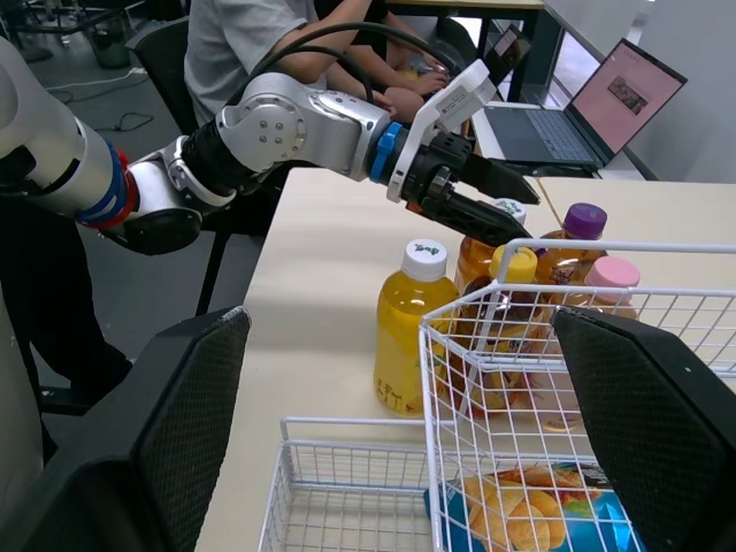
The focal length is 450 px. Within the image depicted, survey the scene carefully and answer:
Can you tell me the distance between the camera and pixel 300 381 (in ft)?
1.31

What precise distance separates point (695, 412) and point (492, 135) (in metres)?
1.12

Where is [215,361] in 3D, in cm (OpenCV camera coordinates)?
(-2.7, 1.5, 8.0)

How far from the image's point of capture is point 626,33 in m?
1.21

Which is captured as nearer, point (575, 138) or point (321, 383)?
point (321, 383)

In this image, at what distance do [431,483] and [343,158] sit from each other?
0.25 m

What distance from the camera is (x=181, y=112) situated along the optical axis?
103.6 centimetres

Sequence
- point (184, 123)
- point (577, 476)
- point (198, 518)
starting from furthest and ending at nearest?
point (184, 123)
point (577, 476)
point (198, 518)

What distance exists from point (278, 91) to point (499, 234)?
0.622 feet

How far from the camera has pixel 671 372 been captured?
0.07 m

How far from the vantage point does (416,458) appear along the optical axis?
34.8cm

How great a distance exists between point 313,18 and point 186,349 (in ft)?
3.48

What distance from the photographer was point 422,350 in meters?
0.21

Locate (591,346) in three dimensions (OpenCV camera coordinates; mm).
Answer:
(44, 13, 88)

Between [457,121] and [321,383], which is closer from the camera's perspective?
[457,121]

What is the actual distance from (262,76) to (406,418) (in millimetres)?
293

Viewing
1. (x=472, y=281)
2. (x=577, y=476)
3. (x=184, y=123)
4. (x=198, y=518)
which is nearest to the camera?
(x=198, y=518)

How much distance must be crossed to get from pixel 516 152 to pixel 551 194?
41.4 centimetres

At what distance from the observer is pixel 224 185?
375 millimetres

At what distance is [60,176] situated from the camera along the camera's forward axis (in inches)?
11.86

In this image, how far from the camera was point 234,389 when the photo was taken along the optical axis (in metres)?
0.09

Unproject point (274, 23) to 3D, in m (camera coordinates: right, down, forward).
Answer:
(-0.183, -0.488, 0.853)
